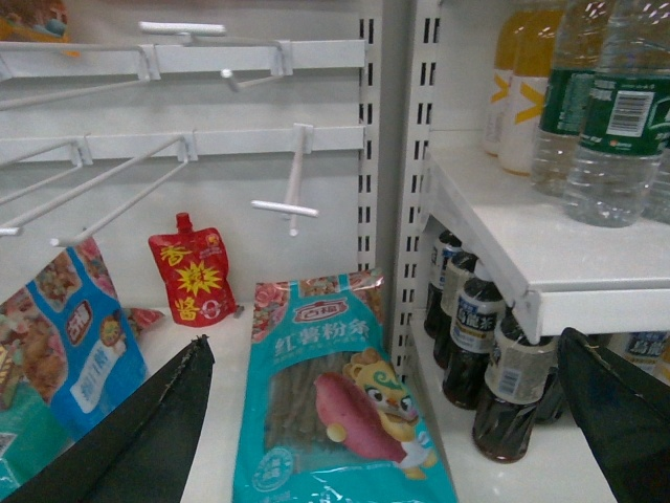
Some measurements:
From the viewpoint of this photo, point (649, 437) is 8 cm away.
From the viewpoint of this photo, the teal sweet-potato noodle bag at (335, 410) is 43 cm away.
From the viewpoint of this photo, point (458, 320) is 51 cm away.
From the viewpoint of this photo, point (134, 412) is 7 cm away.
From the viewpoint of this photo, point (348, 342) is 52 cm away.
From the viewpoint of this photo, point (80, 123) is 52 cm away.
